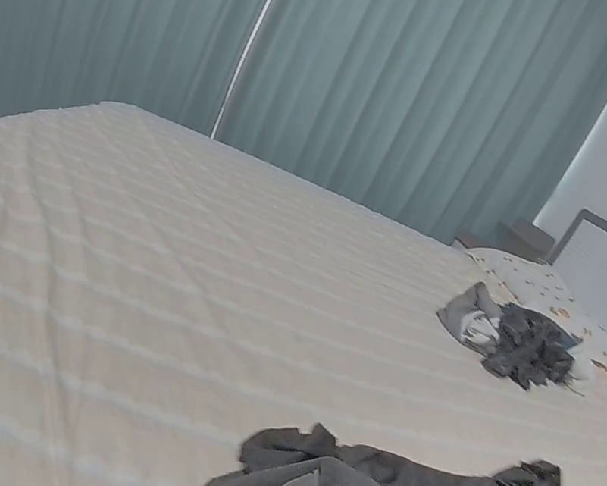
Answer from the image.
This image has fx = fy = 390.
depth of the surface at [153, 147]: 106.8 cm
camera depth of the surface at [525, 439]: 54.8 cm
the surface at [117, 66] depth estimate: 167.8 cm
farther one between the surface at [73, 83] and the surface at [551, 346]: the surface at [73, 83]
lens-to-surface at [422, 193] distance: 190.3 cm
the surface at [10, 187] depth from viewpoint: 55.5 cm
